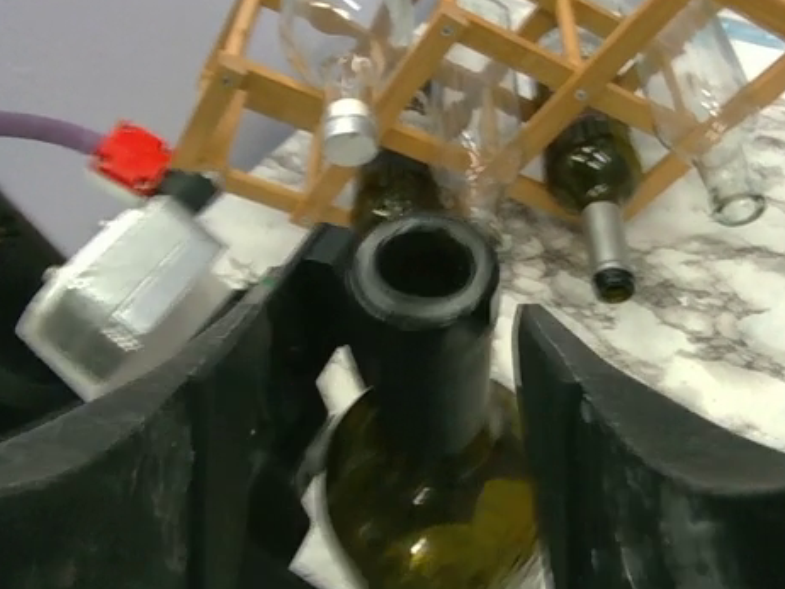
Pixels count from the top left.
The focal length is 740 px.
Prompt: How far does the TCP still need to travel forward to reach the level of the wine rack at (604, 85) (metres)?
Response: 0.307 metres

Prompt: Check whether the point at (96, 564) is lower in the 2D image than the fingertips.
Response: yes

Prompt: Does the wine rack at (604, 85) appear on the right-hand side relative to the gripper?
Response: yes

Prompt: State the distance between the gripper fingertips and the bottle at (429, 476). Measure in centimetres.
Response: 7.2 centimetres

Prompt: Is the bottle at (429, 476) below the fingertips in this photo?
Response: yes

